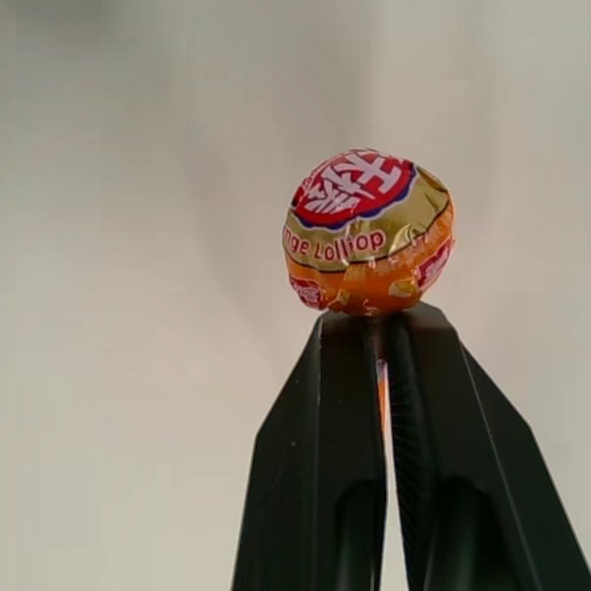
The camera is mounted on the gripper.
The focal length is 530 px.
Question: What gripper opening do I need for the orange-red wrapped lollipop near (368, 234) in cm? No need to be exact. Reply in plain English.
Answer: Close to 3 centimetres.

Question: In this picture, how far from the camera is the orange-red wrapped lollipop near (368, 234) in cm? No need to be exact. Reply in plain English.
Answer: It's 8 centimetres away.

